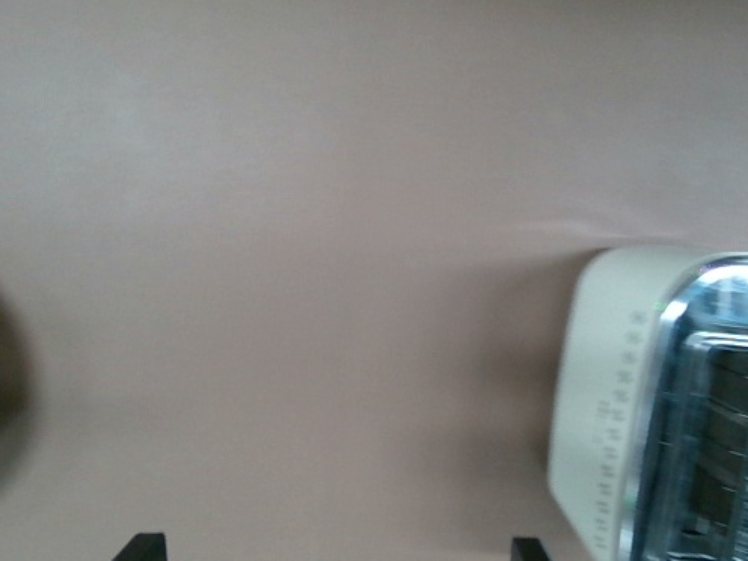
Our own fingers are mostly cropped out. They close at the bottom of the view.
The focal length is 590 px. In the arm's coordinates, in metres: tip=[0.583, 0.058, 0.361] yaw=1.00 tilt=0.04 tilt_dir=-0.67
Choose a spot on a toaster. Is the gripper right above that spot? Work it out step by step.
Toaster: pixel (720, 441)
Going straight down, the gripper lands at: (368, 340)
Offset right in the image ~ 0.228 m
Offset up in the image ~ -0.042 m
Image right, in the arm's axes = (cos(yaw), sin(yaw)) = (cos(1.00), sin(1.00)) = (0.540, 0.841)
Image up, in the arm's axes = (-sin(yaw), cos(yaw)) = (-0.841, 0.540)
Move = offset right * image right + offset up * image up = 0.228 * (0.540, 0.841) + (-0.042) * (-0.841, 0.540) = (0.158, 0.169) m
New position = tip + move = (0.583, 0.058) + (0.158, 0.169) = (0.741, 0.227) m
Distance to move = sqrt(0.158**2 + 0.169**2) = 0.231 m
Lined up (within 0.02 m)? 0.231 >= 0.02, so no
